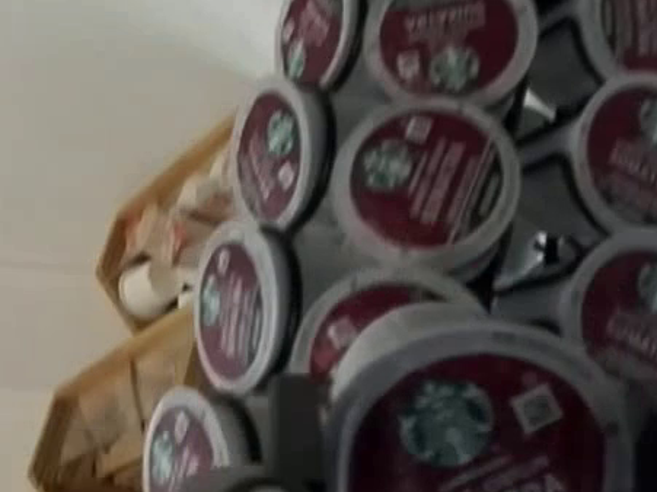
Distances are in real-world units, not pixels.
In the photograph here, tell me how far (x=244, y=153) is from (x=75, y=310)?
0.43m

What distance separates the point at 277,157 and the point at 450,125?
0.06 m

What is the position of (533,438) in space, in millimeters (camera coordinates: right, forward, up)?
(32, 169, -31)

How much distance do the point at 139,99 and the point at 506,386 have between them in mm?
466

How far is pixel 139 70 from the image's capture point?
1.917ft

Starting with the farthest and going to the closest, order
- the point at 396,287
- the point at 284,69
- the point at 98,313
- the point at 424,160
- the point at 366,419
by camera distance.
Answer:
the point at 98,313, the point at 284,69, the point at 424,160, the point at 396,287, the point at 366,419

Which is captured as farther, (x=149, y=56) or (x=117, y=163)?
(x=117, y=163)

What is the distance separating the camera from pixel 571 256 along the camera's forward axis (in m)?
0.30

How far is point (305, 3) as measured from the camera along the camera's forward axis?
0.34 m

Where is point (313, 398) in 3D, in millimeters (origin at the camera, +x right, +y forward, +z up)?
(-2, 152, -22)

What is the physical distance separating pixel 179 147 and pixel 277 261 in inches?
14.21

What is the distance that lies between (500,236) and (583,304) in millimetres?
29

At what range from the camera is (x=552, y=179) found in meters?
0.30

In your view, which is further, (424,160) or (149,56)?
(149,56)

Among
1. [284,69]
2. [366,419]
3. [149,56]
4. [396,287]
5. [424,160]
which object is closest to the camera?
[366,419]

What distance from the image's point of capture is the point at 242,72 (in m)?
0.57

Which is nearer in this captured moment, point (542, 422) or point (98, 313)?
point (542, 422)

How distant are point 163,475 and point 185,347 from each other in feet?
0.75

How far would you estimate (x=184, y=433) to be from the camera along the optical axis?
264 mm

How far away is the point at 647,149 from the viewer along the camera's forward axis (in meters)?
0.30

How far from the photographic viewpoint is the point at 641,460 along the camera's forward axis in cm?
15.9

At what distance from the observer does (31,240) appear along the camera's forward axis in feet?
2.42

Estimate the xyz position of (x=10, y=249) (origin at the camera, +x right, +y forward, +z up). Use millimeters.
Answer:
(-225, 750, -3)
